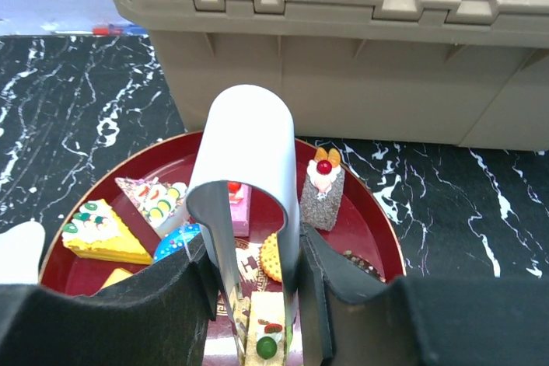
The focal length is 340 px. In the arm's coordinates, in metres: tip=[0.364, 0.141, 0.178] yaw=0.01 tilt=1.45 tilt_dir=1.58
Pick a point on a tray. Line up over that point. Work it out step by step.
Tray: at (73, 275)
Spot straight below the gripper: (267, 315)
Gap right in the picture ≈ -0.172 m
Gap up in the picture ≈ 0.033 m
Picture right, in the arm's axes = (cos(yaw), sin(yaw)) = (cos(0.01), sin(0.01)) = (1.000, 0.010)
Picture up, in the arm's axes = (-sin(yaw), cos(yaw)) = (-0.010, 1.000)
Move = gap right × picture right + gap up × picture up = -0.172 × (1.000, 0.010) + 0.033 × (-0.010, 1.000) = (-0.172, 0.031) m
New position = tip + move = (0.364, 0.141) + (-0.172, 0.031) = (0.192, 0.172) m
Distance to move = √((-0.172)² + 0.031²) = 0.175 m
Lined up before moving (within 0.02 m)? 0.175 ≥ 0.02, so no
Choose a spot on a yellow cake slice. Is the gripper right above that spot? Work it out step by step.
Yellow cake slice: at (98, 237)
Spot straight below the gripper: (267, 315)
Gap right in the picture ≈ -0.139 m
Gap up in the picture ≈ 0.053 m
Picture right, in the arm's axes = (cos(yaw), sin(yaw)) = (cos(0.01), sin(0.01)) = (1.000, 0.010)
Picture up, in the arm's axes = (-sin(yaw), cos(yaw)) = (-0.010, 1.000)
Move = gap right × picture right + gap up × picture up = -0.139 × (1.000, 0.010) + 0.053 × (-0.010, 1.000) = (-0.140, 0.052) m
New position = tip + move = (0.364, 0.141) + (-0.140, 0.052) = (0.224, 0.193) m
Distance to move = √((-0.140)² + 0.052²) = 0.149 m
Lined up (within 0.02 m)? 0.149 ≥ 0.02, so no
